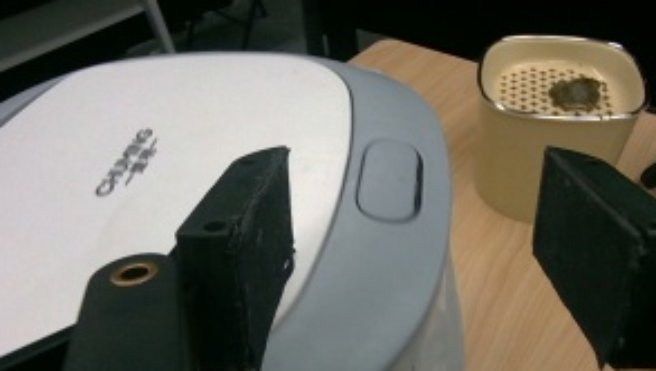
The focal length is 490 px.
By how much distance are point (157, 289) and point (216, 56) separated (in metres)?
0.192

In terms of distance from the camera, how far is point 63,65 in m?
2.158

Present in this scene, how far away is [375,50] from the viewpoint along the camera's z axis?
756 millimetres

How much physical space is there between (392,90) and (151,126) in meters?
0.101

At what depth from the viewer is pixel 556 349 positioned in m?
0.362

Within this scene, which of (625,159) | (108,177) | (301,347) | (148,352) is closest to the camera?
(148,352)

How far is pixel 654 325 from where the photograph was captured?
72 mm

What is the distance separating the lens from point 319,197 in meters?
0.163

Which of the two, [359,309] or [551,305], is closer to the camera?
[359,309]

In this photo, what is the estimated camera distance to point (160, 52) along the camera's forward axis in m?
2.231

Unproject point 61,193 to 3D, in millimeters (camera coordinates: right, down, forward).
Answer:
(-94, 3, 184)

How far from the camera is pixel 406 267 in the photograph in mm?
143

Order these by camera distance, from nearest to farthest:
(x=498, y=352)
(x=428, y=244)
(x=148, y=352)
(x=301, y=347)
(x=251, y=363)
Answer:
(x=148, y=352) < (x=251, y=363) < (x=301, y=347) < (x=428, y=244) < (x=498, y=352)

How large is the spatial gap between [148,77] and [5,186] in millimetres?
77

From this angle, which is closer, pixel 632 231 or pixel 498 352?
pixel 632 231

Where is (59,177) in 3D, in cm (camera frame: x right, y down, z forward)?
(-9.8, -0.3, 19.1)

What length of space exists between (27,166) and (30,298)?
0.065m

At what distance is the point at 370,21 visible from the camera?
5.389 ft

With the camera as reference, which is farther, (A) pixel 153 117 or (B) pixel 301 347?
(A) pixel 153 117

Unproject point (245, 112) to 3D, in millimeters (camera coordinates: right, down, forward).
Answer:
(-33, -30, 205)

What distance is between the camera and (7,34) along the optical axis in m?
1.844

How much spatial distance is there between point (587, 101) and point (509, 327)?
0.691 feet

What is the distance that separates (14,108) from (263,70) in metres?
0.112
